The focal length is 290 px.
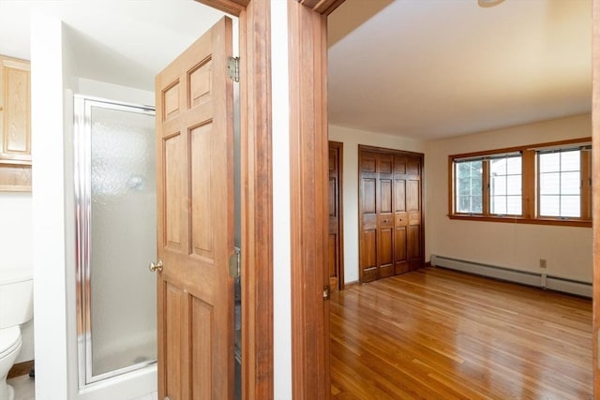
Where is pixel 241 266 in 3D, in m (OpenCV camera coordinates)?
(-0.23, 0.26, 1.12)

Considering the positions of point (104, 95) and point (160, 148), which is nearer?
point (160, 148)

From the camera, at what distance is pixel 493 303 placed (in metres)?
3.43

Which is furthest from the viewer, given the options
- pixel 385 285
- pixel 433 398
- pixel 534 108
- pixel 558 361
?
pixel 385 285

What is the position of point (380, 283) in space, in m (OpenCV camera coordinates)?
(1.18, 1.23, 4.29)

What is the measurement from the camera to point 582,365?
217cm

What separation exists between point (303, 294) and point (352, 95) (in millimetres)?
2326

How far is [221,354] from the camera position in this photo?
113 cm

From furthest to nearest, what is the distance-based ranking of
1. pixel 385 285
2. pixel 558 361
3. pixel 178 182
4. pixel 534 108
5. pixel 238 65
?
pixel 385 285
pixel 534 108
pixel 558 361
pixel 178 182
pixel 238 65

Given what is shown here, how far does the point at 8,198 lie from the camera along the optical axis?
2049 mm

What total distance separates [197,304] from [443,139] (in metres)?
4.95

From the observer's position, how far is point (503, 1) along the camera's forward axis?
148cm

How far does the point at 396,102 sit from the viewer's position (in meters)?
3.06

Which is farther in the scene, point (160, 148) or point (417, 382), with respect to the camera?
point (417, 382)

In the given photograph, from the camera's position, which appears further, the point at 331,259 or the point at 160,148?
the point at 331,259

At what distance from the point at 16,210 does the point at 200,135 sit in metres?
1.82

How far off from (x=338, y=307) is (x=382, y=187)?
6.70ft

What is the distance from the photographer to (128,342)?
6.83 feet

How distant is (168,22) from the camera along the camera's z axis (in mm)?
1620

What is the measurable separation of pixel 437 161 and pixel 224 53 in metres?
4.84

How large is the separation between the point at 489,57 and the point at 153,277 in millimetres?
2984

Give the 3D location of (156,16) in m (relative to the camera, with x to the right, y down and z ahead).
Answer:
(-0.77, -0.99, 1.56)

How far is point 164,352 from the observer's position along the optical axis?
154 centimetres
